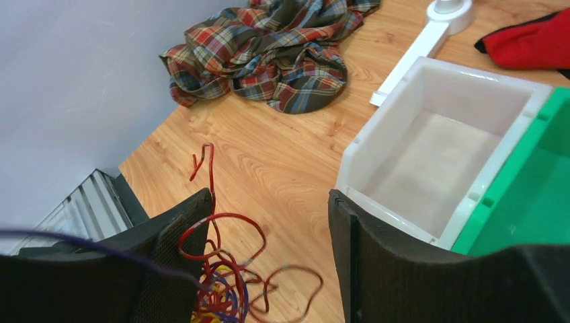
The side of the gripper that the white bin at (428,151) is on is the right.
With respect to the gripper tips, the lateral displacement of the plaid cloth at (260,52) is 2.9cm to the left.
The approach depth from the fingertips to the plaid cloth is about 33.8cm.
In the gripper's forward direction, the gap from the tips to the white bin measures 14.5cm.
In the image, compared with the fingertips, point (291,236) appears lower.
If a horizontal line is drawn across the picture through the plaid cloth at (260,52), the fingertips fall below it.
